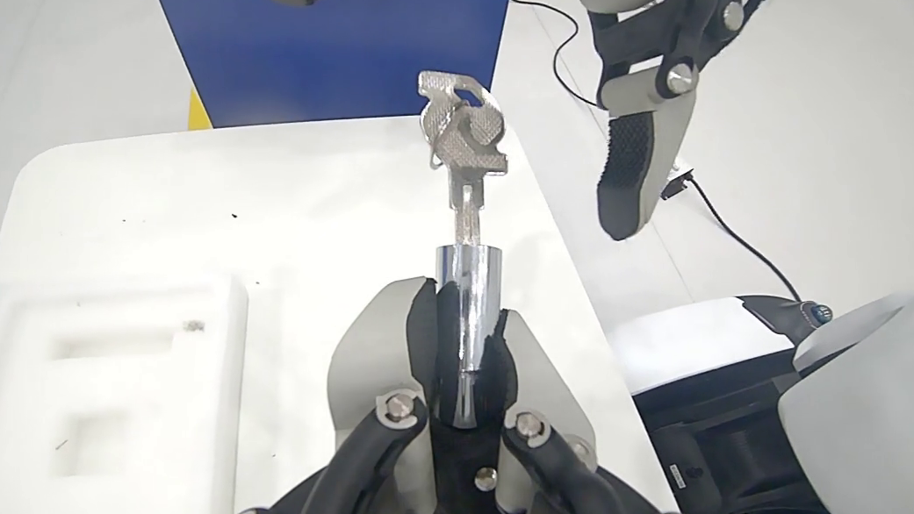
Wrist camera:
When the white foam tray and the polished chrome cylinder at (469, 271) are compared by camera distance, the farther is the white foam tray.
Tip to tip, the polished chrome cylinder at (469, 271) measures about 5 centimeters.
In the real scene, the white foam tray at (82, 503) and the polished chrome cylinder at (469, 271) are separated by 36 centimeters, point to point.
